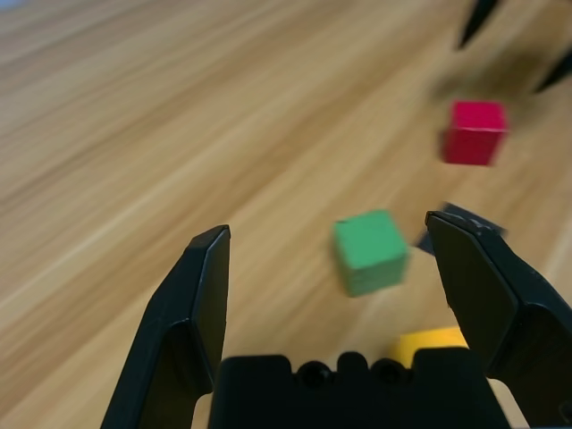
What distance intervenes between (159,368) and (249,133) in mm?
332

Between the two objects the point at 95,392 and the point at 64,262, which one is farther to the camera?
the point at 64,262

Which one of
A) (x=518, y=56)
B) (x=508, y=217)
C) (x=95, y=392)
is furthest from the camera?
(x=518, y=56)

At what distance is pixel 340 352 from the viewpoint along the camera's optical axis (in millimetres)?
223

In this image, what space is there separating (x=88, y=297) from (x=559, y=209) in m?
0.371

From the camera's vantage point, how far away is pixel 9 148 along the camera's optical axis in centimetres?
39.7

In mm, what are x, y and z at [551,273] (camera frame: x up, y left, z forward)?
(-40, -183, 241)

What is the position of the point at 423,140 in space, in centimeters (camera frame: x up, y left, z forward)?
(7.3, -13.3, 34.2)

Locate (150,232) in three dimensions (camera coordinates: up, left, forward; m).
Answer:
(-0.015, 0.118, 0.306)

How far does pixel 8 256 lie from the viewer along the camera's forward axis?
11.92 inches

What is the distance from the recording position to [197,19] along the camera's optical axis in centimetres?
57.2

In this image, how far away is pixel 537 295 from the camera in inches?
2.92

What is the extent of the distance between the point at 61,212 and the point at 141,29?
38.8 centimetres

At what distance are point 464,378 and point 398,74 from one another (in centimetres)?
42.1

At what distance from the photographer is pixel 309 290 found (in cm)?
25.4

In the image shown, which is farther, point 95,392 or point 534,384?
point 95,392

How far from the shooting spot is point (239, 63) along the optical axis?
18.51 inches

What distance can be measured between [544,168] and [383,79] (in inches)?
7.70

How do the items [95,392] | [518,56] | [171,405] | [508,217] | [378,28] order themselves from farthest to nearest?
[378,28], [518,56], [508,217], [95,392], [171,405]

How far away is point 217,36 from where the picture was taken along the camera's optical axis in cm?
52.5

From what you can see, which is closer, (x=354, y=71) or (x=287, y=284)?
(x=287, y=284)

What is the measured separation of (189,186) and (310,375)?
0.298m

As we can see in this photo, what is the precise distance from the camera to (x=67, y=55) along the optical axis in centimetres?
53.6
